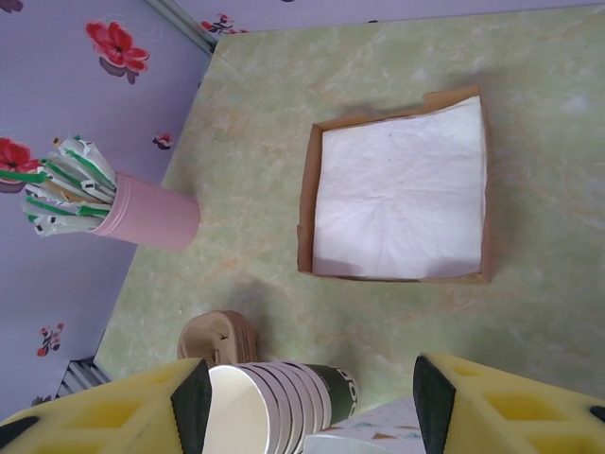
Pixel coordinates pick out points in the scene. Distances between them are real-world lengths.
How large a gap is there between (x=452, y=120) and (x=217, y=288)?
1.358 ft

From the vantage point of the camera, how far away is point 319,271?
18.27 inches

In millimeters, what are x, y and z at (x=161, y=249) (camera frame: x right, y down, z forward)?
(-271, 41, 691)

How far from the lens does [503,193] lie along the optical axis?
39.8cm

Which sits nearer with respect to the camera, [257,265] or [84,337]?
[257,265]

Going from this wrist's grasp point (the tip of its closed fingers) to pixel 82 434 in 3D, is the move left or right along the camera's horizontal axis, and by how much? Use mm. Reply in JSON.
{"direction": "left", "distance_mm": 38}

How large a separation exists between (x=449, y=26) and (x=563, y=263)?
0.331 m

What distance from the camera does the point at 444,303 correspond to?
0.403m

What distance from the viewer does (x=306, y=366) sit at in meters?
0.373

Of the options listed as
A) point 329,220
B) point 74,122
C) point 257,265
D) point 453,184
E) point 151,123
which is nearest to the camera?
point 453,184

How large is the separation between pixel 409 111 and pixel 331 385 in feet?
1.097

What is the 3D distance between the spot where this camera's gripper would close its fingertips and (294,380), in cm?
25.3

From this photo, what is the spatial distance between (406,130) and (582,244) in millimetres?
221

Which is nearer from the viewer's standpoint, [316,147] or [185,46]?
[316,147]

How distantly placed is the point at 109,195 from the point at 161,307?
231mm

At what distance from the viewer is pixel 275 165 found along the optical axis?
586 mm

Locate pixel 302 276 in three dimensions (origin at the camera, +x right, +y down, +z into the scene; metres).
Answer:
(-0.003, 0.067, 0.508)

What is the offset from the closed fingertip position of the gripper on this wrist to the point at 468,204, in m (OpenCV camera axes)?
(0.170, -0.060, 0.293)

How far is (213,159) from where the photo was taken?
67.2 cm

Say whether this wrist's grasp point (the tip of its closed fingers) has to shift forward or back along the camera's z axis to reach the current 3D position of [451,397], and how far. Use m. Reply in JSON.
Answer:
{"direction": "back", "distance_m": 0.022}

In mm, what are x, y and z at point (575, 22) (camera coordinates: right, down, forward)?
(297, -226, 401)

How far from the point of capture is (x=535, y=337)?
1.153 ft

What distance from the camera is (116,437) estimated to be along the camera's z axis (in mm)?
58

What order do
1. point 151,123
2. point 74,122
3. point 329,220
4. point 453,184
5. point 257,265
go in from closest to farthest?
1. point 453,184
2. point 329,220
3. point 257,265
4. point 74,122
5. point 151,123

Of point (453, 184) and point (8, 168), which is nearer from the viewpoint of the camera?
point (453, 184)

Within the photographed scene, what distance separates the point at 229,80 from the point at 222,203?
0.829 feet

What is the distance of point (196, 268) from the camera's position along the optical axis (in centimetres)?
62.7
